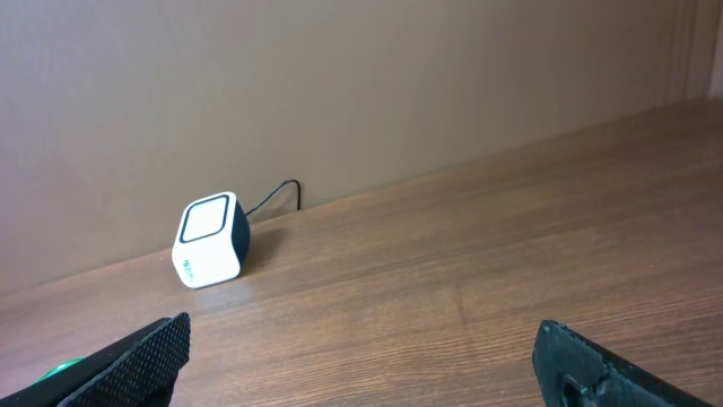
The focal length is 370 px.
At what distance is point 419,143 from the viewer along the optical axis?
0.61m

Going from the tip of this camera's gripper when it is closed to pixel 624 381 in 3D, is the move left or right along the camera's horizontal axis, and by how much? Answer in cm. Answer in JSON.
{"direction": "right", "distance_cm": 4.7}

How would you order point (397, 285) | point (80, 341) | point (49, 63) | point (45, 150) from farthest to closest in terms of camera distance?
point (45, 150)
point (49, 63)
point (80, 341)
point (397, 285)

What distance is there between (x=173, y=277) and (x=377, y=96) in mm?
430

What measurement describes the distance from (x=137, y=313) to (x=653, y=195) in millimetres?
665

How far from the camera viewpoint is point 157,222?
671mm

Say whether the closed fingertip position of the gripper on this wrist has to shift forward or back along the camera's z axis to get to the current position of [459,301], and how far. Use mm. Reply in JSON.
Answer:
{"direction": "forward", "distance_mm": 256}

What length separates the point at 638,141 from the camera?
0.51m

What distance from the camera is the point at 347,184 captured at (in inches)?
25.29

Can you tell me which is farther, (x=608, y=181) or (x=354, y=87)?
(x=354, y=87)

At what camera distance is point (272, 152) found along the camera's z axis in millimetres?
615

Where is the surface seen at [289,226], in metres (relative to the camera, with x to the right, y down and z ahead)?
(-0.113, 0.040, 0.608)

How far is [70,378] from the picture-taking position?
0.06 metres

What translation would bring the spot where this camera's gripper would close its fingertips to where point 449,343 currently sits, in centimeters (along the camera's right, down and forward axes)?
(7.8, 8.5, 21.7)

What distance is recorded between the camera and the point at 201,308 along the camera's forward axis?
0.47 m

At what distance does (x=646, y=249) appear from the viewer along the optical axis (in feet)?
1.10

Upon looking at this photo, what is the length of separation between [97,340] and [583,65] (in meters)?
0.80

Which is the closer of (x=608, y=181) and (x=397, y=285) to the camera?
(x=397, y=285)

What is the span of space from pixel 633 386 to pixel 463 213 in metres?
0.43

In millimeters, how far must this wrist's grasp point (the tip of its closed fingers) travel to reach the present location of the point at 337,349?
270

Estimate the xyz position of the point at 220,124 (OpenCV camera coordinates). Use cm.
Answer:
(-22.2, -12.6, 59.4)

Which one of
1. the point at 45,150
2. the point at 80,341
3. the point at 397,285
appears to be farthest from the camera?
the point at 45,150

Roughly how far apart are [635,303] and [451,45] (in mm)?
412

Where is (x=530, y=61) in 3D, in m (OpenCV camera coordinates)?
(0.263, -0.214, 0.555)

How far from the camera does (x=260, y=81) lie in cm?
56.4

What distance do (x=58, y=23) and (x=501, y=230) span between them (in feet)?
2.21
